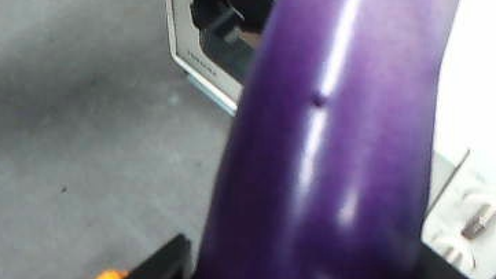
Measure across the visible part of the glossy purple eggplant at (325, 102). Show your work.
Actual size ≈ 3.4 cm
Edge pixels: (245, 90), (435, 120)
Size in the image = √((435 − 245)² + (120 − 90)²) = 192 px
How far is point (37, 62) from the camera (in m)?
0.633
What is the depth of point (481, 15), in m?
0.455
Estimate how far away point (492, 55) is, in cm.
43.3
